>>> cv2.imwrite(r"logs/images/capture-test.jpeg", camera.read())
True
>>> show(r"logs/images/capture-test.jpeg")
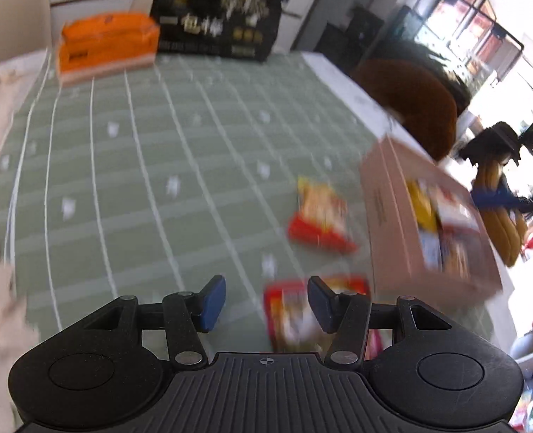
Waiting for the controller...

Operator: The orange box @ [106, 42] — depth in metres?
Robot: 0.241 meters
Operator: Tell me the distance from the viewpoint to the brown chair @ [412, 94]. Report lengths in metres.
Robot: 0.837 meters
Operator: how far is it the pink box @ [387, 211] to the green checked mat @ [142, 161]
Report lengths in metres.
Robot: 0.253 meters
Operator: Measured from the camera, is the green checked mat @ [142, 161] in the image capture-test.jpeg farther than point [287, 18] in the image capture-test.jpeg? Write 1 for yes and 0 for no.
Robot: 0
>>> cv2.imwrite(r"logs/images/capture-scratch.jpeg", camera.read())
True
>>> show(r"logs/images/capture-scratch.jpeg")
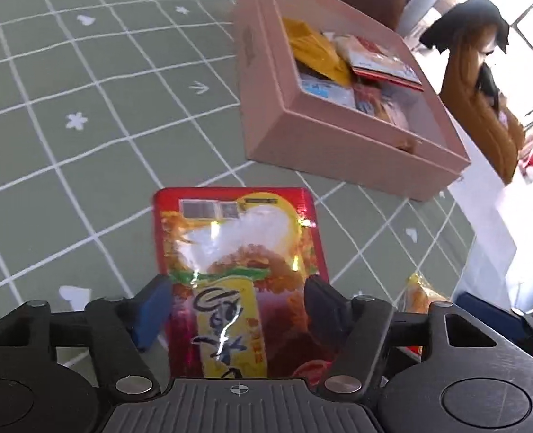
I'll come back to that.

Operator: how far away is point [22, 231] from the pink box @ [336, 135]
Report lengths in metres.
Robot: 0.195 meters
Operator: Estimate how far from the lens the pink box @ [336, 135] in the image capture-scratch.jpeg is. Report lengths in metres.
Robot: 0.226 meters
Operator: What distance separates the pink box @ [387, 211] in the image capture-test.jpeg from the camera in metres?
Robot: 0.261 meters
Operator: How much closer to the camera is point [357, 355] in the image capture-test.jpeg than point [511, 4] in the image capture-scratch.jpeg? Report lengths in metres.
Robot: 3.016 meters
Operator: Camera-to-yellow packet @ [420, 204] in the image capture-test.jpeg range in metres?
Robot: 0.285 meters
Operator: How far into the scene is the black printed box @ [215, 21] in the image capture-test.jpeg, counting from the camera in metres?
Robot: 0.346 meters
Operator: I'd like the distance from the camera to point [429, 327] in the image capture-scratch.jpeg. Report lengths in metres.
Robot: 0.083 meters
